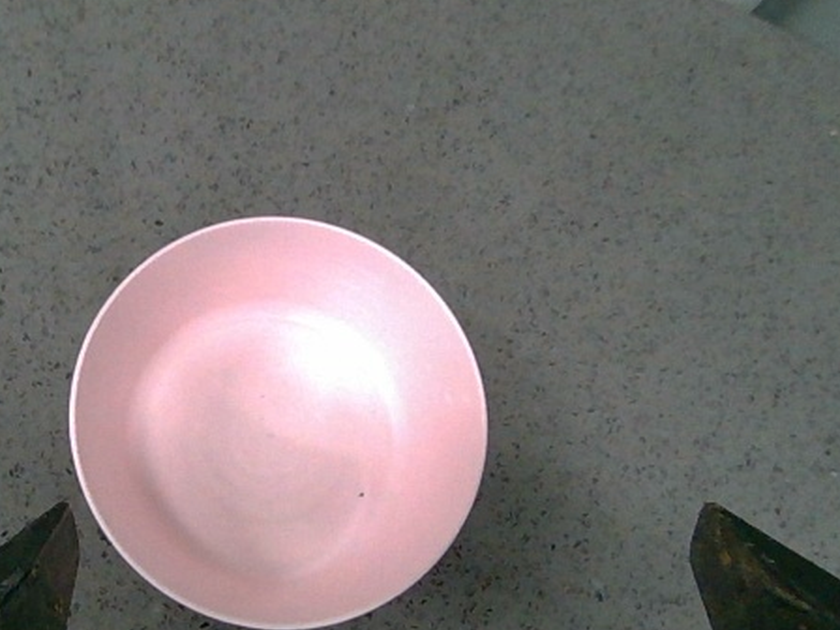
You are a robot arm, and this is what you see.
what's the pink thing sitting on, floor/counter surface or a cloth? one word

Surface

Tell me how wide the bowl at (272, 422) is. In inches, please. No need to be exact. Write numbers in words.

Five inches.

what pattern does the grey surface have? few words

small dark speckles

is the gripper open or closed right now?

The gripper is open.

